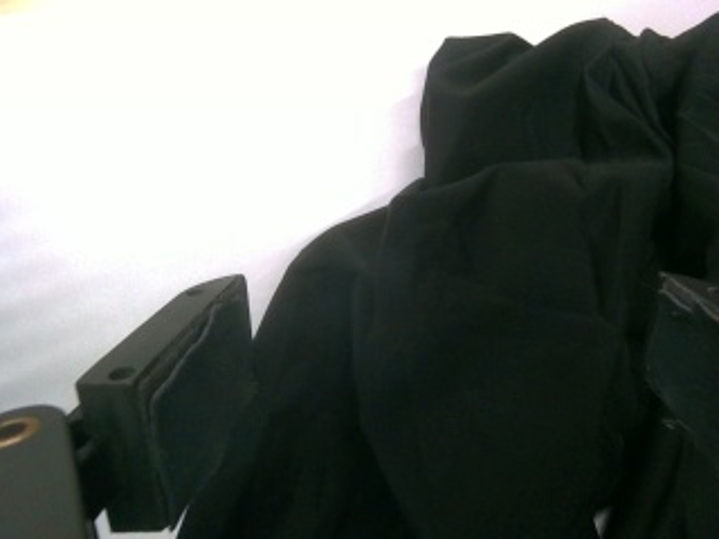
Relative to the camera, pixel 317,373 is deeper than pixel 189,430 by 6.9 centimeters.
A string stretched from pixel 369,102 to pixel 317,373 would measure 16.1 centimeters.
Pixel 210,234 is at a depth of 19.5 centimeters.
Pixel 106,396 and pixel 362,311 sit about 9.3 centimeters from each other.
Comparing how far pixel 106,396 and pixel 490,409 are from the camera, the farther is pixel 490,409.
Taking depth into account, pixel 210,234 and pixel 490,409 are 12.3 centimeters apart.
